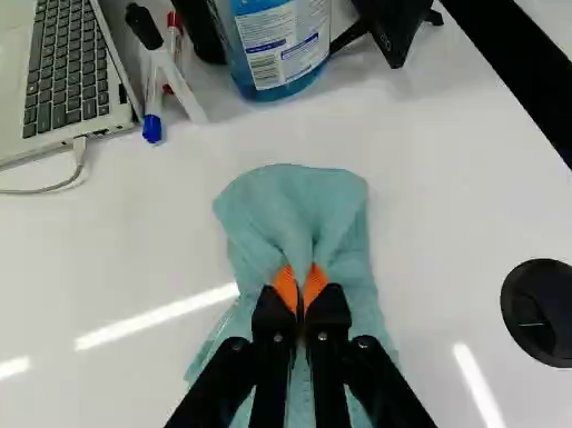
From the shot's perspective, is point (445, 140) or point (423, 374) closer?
point (423, 374)

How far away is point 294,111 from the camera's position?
12.07 inches

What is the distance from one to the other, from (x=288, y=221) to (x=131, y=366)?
0.605 ft

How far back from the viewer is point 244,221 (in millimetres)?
227

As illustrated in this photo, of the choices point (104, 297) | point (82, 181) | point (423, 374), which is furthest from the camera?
point (82, 181)

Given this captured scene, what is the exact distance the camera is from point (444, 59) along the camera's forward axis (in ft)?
1.022

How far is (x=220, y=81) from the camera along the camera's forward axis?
1.091 feet

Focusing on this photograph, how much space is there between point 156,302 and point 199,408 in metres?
0.176

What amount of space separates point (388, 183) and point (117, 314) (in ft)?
0.937

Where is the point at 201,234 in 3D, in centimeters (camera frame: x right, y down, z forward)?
(-8.2, 2.0, 26.5)

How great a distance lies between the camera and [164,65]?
0.794 ft

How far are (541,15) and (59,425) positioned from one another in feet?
2.191

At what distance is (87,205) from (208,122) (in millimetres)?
154

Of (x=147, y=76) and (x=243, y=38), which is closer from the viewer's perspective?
(x=243, y=38)

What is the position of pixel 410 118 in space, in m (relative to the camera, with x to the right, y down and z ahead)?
(0.136, -0.104, 0.289)

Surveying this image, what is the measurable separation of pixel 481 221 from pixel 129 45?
393mm

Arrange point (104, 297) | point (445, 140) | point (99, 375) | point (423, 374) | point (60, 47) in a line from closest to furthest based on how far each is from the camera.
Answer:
point (423, 374), point (99, 375), point (104, 297), point (445, 140), point (60, 47)

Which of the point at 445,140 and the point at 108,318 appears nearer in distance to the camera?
the point at 108,318

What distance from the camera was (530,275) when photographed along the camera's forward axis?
0.218 m

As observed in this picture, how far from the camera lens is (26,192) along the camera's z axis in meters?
0.299

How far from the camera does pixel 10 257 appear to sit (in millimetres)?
278

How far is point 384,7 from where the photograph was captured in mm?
243

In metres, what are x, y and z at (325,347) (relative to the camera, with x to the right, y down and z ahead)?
(0.018, 0.061, 0.118)
